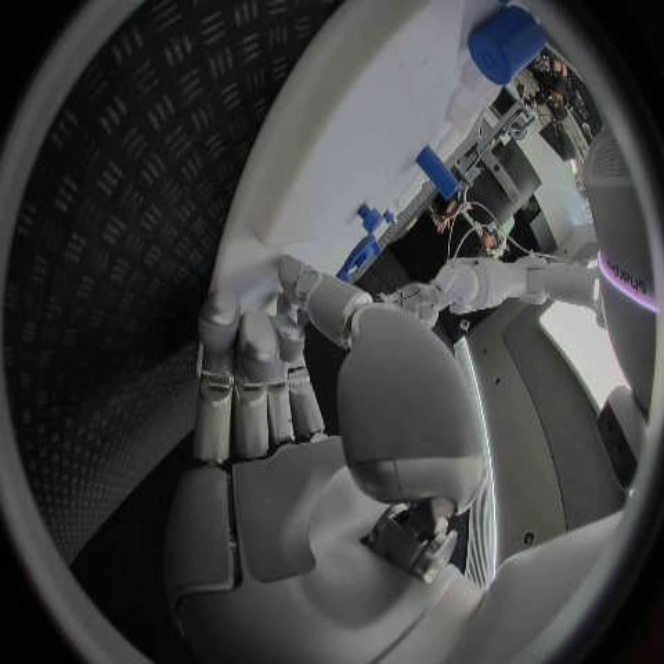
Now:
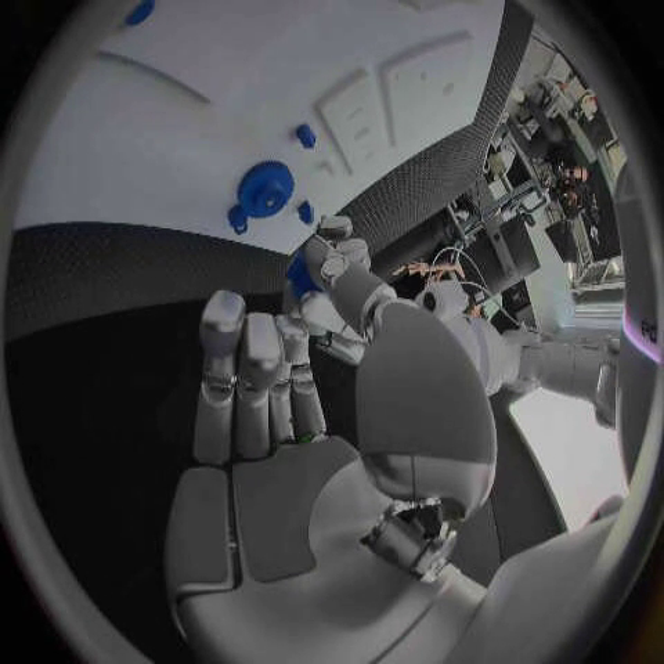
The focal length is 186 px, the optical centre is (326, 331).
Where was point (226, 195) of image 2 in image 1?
[339, 266]
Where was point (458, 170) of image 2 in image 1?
[460, 150]
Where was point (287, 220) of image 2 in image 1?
hidden
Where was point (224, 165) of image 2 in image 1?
[345, 253]
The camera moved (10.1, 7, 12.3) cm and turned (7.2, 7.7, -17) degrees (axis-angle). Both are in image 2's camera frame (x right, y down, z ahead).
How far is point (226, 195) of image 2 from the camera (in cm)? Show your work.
Same point in image 1: (339, 266)
Lens distortion: too large to triangulate
Depth ≈ 15.4 cm
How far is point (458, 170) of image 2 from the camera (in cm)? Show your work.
Same point in image 1: (460, 150)
Lens distortion: too large to triangulate
Depth ≈ 31.5 cm
